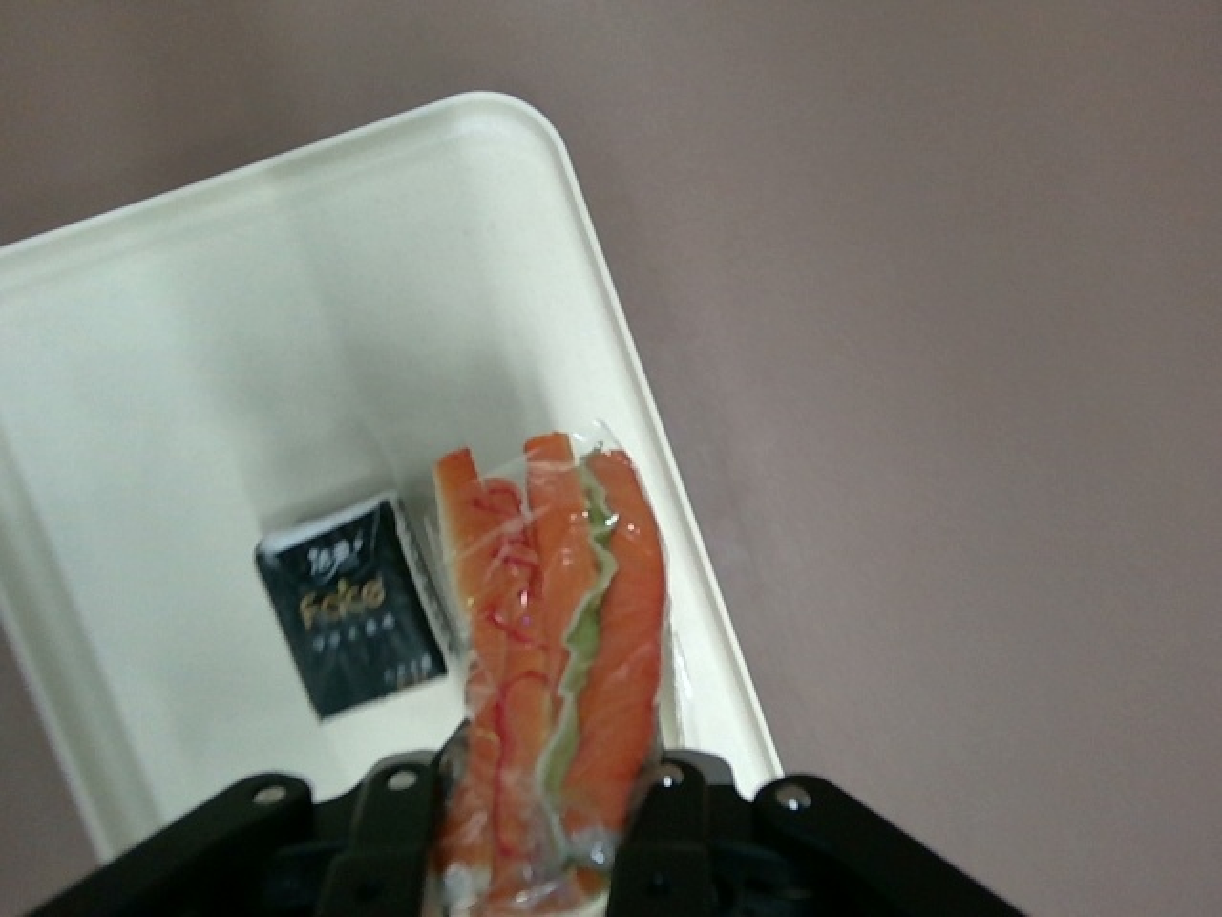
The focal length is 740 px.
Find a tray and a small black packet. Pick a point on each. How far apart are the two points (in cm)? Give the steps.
Tray: pixel (243, 352), depth ~ 29.5 cm
Small black packet: pixel (337, 574), depth ~ 27.4 cm
Difference in the image plane ~ 9.8 cm
Depth difference = 29.5 - 27.4 = 2.1 cm
Total distance = sqrt(difference in the image plane**2 + depth difference**2) = sqrt(9.8**2 + 2.1**2) = 10.0 cm
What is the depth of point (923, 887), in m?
0.084
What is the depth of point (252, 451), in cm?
29.7
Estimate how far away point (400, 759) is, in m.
0.113
